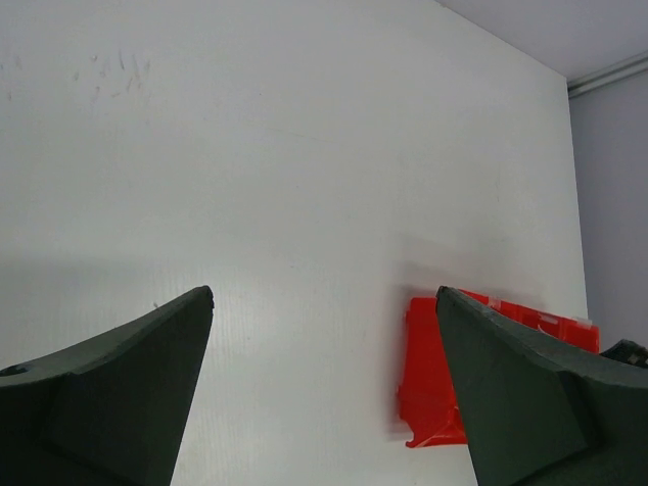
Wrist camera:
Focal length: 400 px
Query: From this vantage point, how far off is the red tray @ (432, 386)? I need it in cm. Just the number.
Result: 43.6
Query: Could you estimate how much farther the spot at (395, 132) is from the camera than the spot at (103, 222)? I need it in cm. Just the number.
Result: 20.2
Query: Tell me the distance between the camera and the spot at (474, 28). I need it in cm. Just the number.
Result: 65.0
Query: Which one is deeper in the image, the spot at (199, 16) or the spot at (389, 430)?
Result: spot at (389, 430)
